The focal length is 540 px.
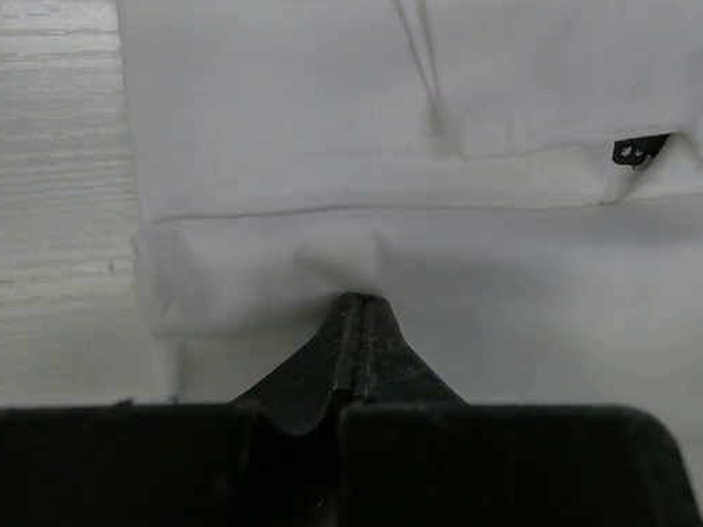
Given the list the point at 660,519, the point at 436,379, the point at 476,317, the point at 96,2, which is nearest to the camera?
the point at 660,519

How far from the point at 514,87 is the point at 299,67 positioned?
58 millimetres

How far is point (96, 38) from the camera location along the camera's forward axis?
13.4 centimetres

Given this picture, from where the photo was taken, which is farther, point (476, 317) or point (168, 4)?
point (476, 317)

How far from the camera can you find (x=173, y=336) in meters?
0.16

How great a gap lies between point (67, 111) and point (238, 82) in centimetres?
4.3

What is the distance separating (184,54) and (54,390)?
0.10m

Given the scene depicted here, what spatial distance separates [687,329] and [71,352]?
0.598 ft

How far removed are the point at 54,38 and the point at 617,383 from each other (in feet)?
0.59

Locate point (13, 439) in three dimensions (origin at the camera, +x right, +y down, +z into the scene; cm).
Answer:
(-2.1, 1.1, 3.5)

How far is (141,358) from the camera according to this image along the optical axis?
0.541 ft

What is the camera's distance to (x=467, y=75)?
14.4 cm

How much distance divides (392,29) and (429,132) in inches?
1.13

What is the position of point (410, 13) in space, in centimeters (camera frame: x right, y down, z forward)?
(1.5, -6.5, 13.7)

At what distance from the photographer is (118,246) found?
0.15m

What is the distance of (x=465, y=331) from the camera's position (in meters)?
0.16

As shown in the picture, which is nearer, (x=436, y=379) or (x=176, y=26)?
(x=436, y=379)

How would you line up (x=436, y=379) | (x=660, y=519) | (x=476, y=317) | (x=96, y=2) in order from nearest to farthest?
(x=660, y=519)
(x=436, y=379)
(x=96, y=2)
(x=476, y=317)

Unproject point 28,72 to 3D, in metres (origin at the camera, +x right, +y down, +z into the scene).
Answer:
(-0.079, -0.047, 0.135)

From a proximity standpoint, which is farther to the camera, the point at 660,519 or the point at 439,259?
the point at 439,259

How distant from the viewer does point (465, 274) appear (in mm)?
150

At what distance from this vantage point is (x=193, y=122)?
0.467 ft

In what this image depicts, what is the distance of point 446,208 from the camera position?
0.511ft
